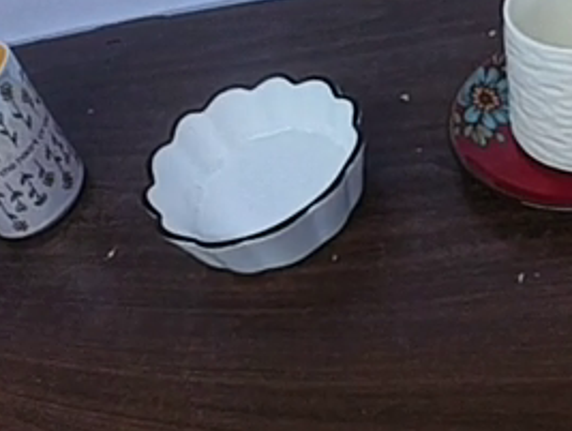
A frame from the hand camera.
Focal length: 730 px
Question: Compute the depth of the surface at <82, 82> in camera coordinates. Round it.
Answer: 65 cm.

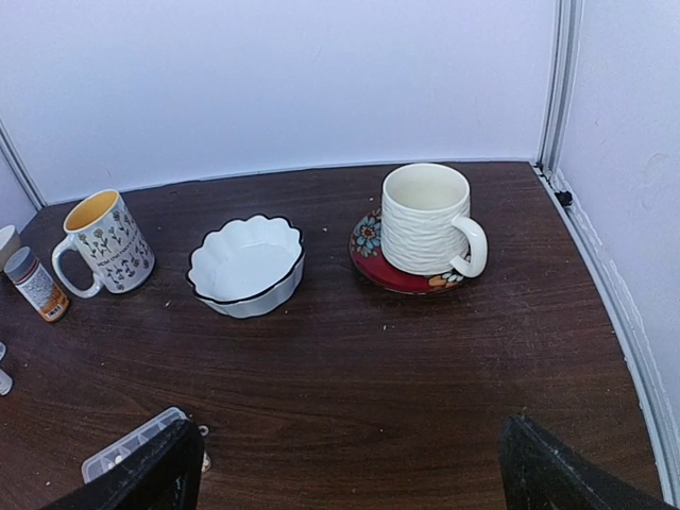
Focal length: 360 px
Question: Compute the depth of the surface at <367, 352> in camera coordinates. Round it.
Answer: 33 cm.

